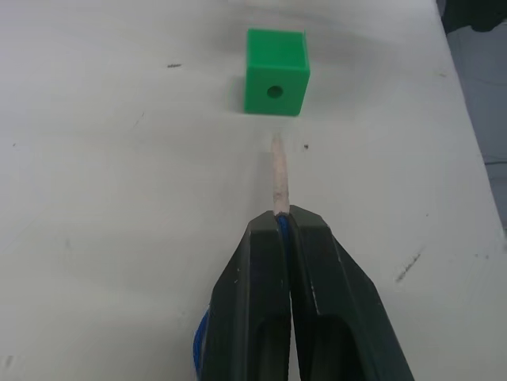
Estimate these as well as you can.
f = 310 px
Please work out how wide the green block is. Reply in plain English.
Approximately 2.8 cm.

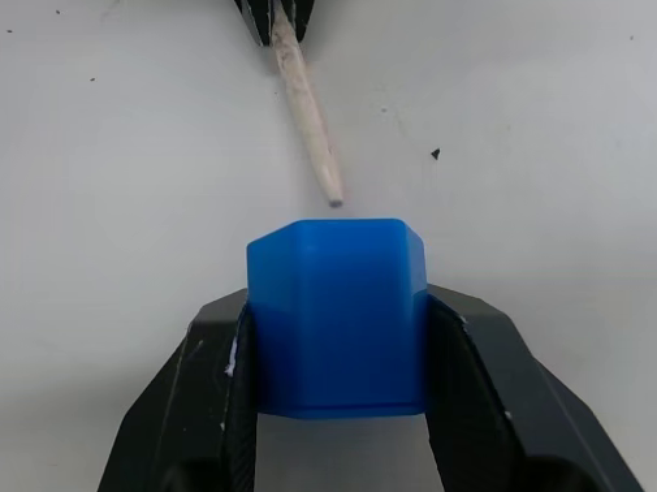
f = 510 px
Please work out how wide the small blue plastic block is. Reply in plain English.
Approximately 2.8 cm.

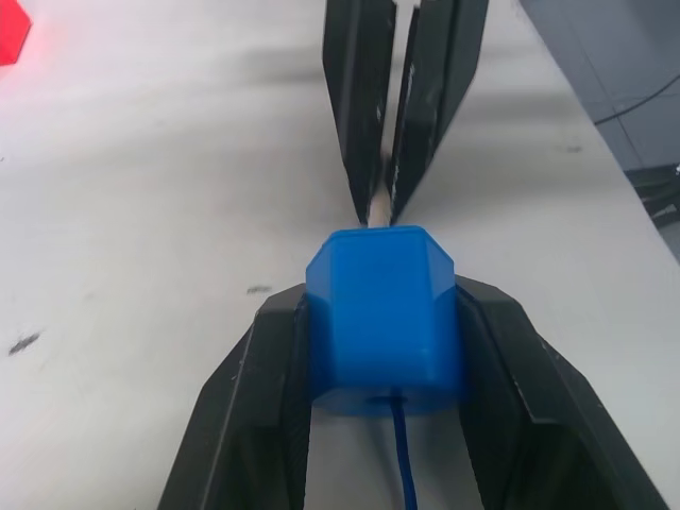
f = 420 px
Please work out how wide the blue block is. Reply in plain English.
Approximately 2.8 cm.

